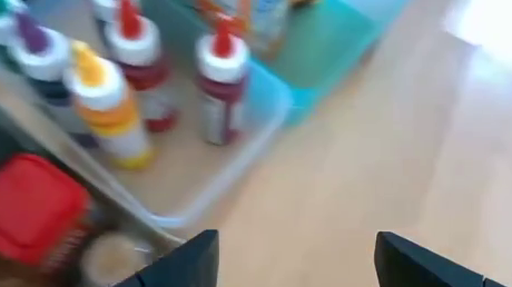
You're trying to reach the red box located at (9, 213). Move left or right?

left

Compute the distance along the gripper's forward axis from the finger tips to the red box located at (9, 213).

approx. 6.6 centimeters

